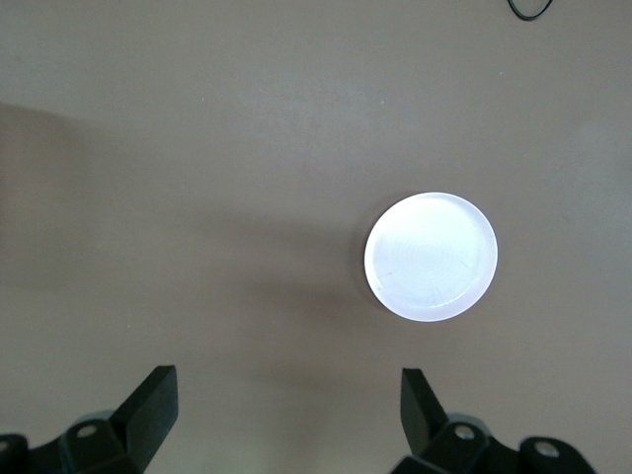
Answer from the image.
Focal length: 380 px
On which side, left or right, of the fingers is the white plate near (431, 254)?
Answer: Right, no doubt.
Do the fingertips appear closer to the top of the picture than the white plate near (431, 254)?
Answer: No.
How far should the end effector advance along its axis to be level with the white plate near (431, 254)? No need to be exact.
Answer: The white plate near (431, 254) is 0.38 metres ahead.
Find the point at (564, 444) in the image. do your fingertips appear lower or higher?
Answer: In the image, the fingertips appear higher than the point at (564, 444).
